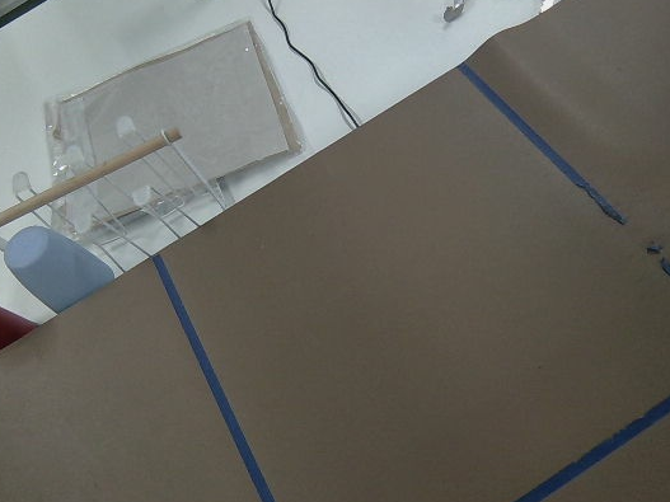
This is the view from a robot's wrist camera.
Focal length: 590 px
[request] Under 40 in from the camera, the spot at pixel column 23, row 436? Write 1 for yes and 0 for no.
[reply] 1
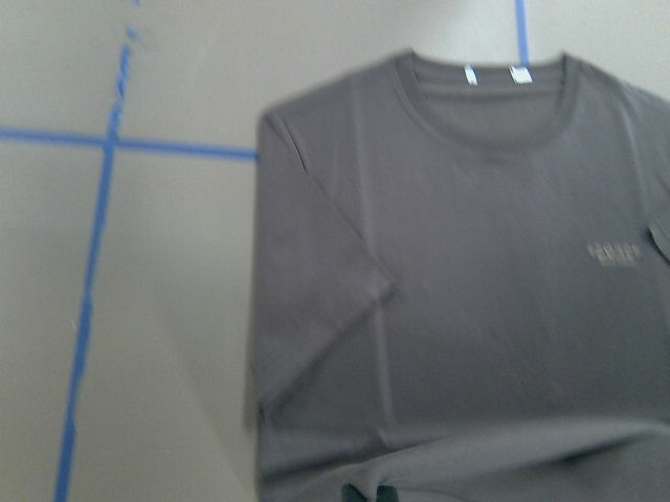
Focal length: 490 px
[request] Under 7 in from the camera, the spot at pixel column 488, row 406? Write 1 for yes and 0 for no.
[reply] 0
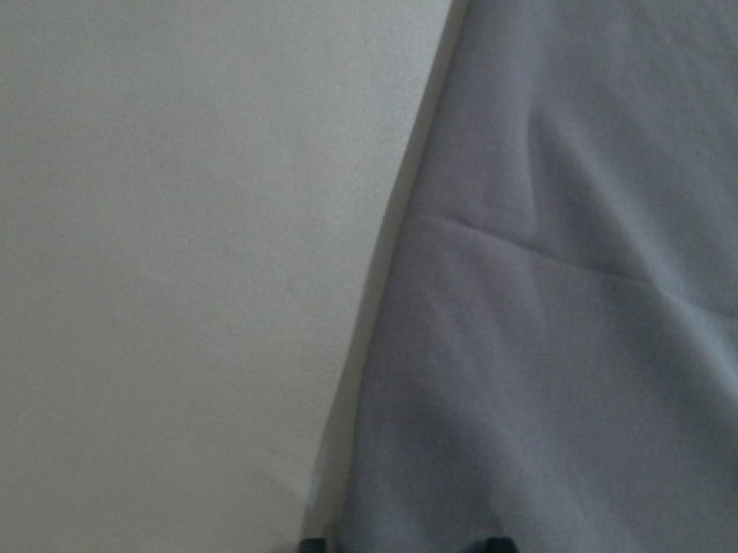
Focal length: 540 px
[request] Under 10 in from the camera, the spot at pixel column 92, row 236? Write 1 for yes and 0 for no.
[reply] 1
